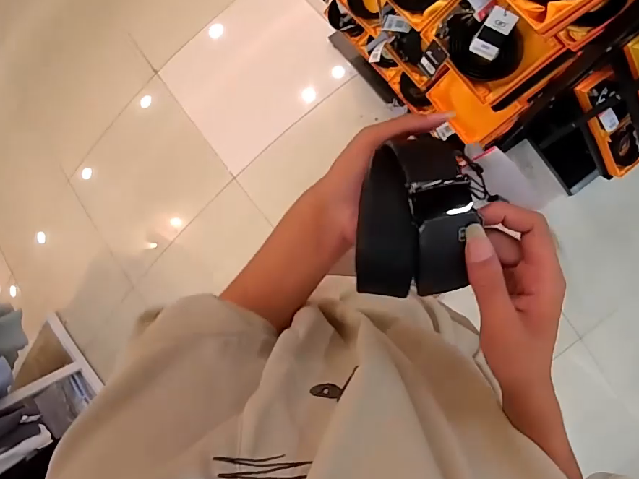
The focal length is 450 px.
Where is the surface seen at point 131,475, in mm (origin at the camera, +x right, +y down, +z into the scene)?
(-98, 107, 183)

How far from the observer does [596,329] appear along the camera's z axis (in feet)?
4.234

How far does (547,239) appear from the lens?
248mm

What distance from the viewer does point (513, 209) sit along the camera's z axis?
0.831 ft

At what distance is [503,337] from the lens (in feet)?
0.837

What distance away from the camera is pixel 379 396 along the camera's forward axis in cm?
27.5

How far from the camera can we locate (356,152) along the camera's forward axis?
0.334 m

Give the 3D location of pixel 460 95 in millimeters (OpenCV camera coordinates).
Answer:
(274, -306, 859)

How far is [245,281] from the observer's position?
0.372 metres

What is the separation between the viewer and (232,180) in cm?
155.1

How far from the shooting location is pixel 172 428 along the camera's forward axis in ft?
0.724
